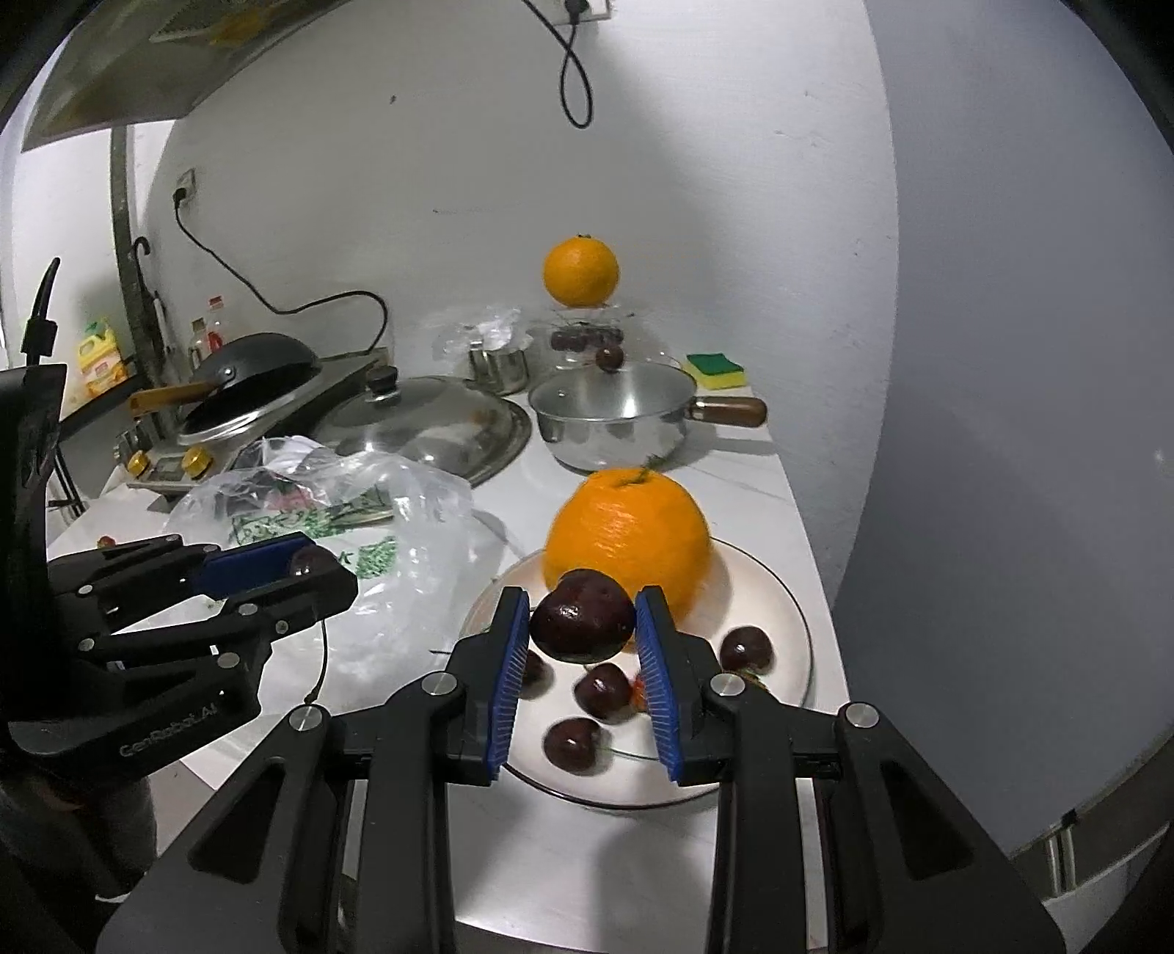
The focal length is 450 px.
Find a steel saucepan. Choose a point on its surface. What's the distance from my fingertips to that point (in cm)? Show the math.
Where the fingertips would meet: pixel (584, 605), depth ≈ 12.9 cm
Steel saucepan: pixel (629, 398), depth ≈ 46.7 cm
Forward = object depth - fingertip depth = 46.7 - 12.9 = 33.8 cm
Right of the fingertips ≈ 5.1 cm
Down from the fingertips ≈ -12.3 cm
Straight-line distance = sqrt(forward^2 + right^2 + down^2) = sqrt(33.8^2 + 5.1^2 + (-12.3)^2) = 36.3 cm
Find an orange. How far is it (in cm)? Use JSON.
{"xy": [629, 525], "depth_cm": 21.3}
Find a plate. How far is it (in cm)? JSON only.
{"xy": [739, 591], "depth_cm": 25.9}
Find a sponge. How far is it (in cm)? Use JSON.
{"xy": [715, 372], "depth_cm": 59.3}
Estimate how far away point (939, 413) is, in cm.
32.4
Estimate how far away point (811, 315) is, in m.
0.596
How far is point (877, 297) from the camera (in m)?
0.552
